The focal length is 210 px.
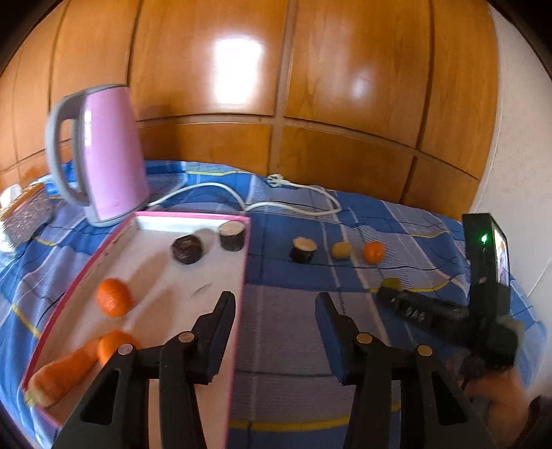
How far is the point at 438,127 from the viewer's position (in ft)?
1.304

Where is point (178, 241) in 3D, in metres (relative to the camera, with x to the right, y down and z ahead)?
(-0.117, 0.001, 0.240)

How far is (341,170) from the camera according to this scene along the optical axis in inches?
19.31

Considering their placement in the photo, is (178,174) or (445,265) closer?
(445,265)

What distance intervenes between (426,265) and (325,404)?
306 millimetres

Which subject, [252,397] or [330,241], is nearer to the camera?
[252,397]

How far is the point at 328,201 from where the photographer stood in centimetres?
43.5

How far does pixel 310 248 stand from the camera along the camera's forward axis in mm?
275

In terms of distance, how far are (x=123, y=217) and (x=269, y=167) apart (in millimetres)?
343

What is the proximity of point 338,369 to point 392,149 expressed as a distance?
0.559 metres

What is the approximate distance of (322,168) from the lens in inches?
19.21

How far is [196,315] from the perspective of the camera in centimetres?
18.6

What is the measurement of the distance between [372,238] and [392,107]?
347mm

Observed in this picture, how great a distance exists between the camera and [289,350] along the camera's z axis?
0.568 feet

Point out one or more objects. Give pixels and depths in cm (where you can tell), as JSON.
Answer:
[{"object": "pink-edged tray", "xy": [238, 311]}, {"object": "orange fruit", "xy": [114, 345]}, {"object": "carrot", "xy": [59, 376]}, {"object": "pink kettle", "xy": [104, 155], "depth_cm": 23.0}]

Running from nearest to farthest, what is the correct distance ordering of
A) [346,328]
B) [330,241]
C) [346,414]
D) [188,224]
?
1. [346,328]
2. [346,414]
3. [188,224]
4. [330,241]

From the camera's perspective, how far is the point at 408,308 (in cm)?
14.0

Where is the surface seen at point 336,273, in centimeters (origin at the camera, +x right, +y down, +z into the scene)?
(8.3, 4.3, 27.3)
